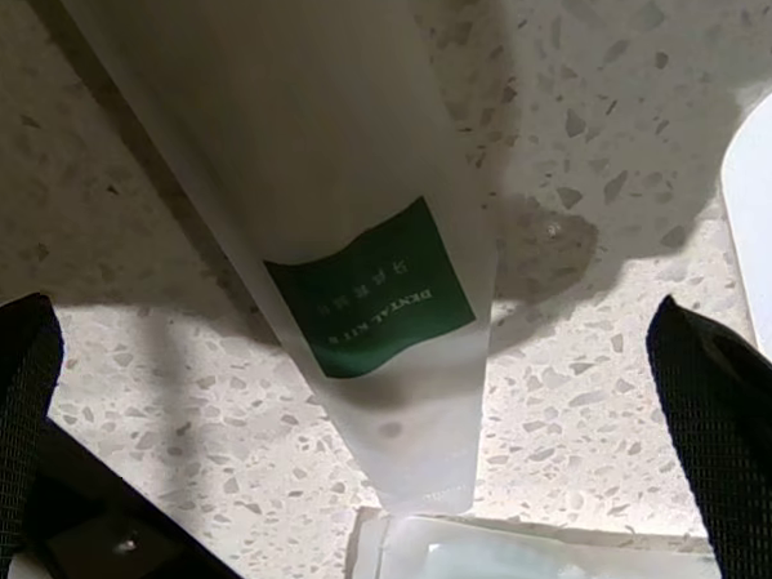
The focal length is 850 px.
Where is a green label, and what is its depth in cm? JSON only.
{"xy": [375, 297], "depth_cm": 13.5}
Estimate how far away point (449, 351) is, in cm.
14.6
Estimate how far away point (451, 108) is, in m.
0.122
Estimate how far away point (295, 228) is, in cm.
12.4
